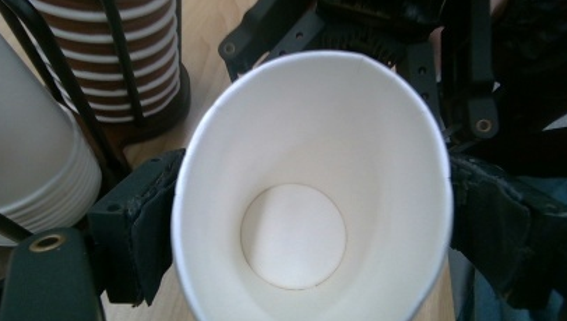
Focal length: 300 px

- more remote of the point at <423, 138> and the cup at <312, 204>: cup at <312, 204>
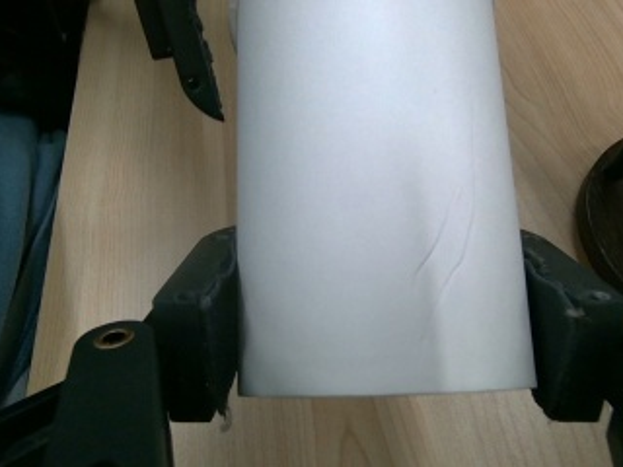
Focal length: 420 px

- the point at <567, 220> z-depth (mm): 181
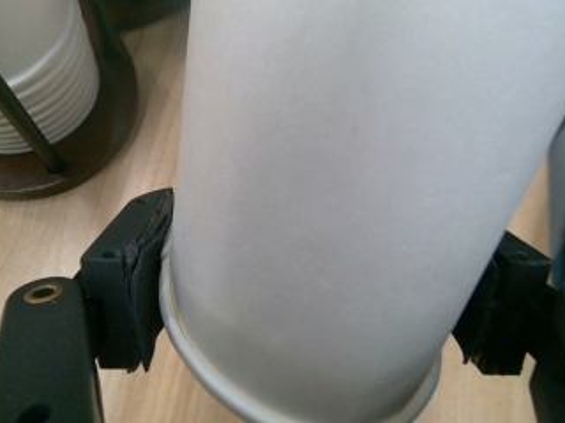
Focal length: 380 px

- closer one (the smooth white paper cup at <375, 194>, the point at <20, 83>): smooth white paper cup at <375, 194>
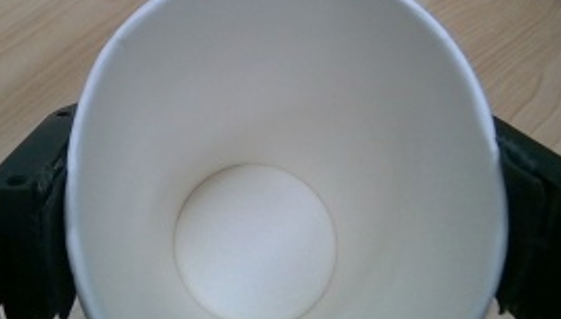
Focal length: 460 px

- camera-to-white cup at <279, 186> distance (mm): 154
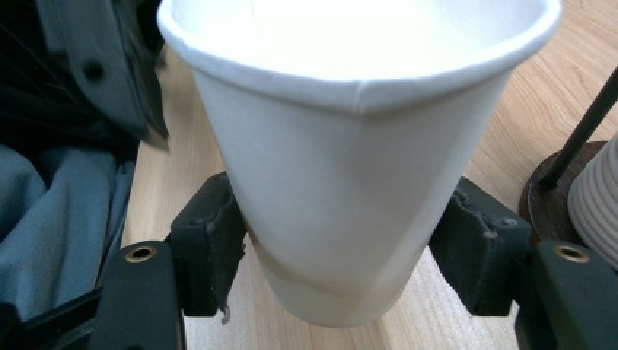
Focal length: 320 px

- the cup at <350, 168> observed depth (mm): 49
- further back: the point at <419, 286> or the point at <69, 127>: point at <69, 127>
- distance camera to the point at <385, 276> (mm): 78
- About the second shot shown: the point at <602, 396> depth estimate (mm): 70
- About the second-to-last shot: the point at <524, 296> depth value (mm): 77
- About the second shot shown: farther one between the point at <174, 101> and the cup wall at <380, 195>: point at <174, 101>
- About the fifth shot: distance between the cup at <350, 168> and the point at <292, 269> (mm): 39
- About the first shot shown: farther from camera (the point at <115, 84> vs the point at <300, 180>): point at <115, 84>
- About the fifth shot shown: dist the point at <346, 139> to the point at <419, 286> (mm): 145
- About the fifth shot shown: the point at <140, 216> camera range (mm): 222
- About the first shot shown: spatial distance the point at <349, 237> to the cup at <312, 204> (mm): 22
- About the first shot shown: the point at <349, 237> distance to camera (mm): 121
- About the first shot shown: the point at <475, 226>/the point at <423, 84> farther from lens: point at <423, 84>
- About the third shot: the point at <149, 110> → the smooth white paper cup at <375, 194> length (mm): 174
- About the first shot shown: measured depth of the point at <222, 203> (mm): 99
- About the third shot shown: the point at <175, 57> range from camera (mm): 205
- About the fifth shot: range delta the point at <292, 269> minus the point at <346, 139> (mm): 33
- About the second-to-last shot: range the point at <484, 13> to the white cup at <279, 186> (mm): 135
